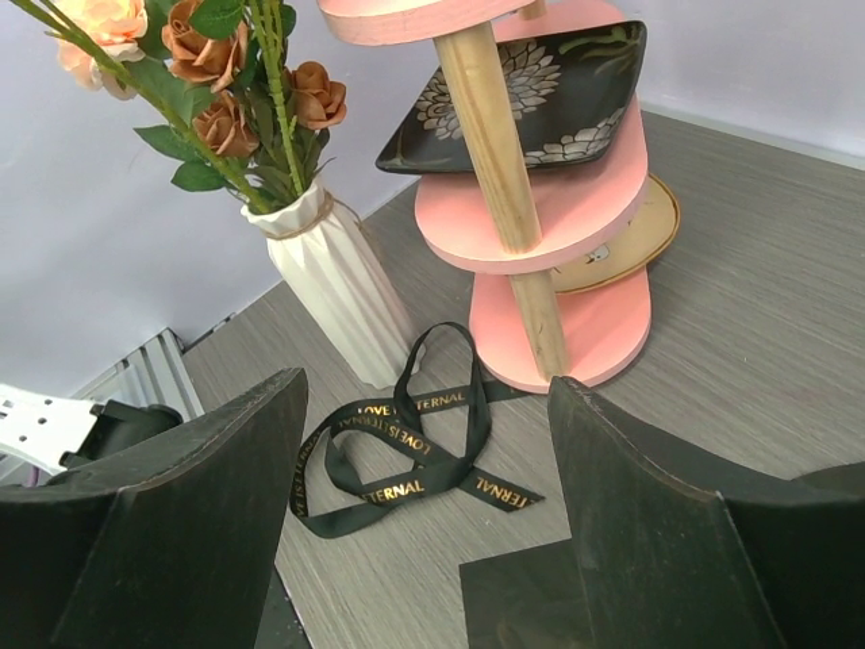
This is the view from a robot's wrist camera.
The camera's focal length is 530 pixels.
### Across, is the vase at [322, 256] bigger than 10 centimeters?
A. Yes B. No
B

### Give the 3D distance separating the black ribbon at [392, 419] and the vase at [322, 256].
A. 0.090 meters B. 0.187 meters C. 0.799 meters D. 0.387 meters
B

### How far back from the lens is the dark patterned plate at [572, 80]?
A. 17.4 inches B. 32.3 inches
A

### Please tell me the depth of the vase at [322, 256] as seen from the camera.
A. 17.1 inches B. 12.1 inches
A

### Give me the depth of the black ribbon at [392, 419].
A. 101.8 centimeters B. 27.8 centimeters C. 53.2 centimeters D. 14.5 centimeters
C

